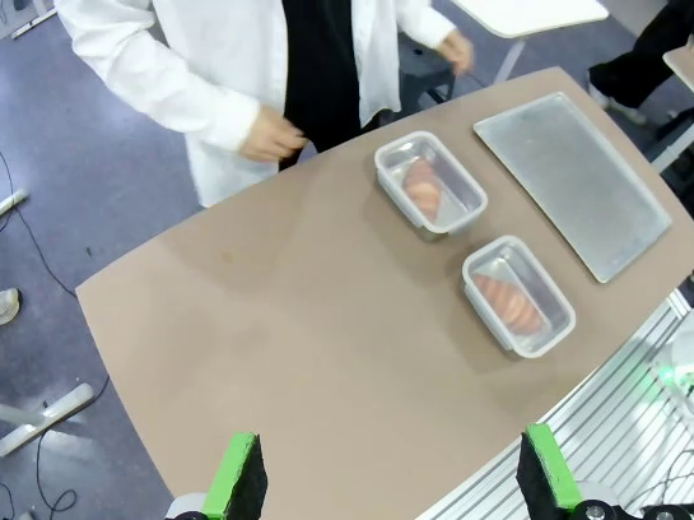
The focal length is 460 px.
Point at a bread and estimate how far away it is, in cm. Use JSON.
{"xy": [509, 302], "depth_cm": 75.5}
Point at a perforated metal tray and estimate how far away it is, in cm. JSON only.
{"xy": [549, 145], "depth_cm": 91.2}
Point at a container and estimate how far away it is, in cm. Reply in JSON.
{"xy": [464, 200], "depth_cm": 80.1}
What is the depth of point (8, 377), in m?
1.275
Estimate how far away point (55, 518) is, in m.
1.169
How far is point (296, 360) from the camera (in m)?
0.674
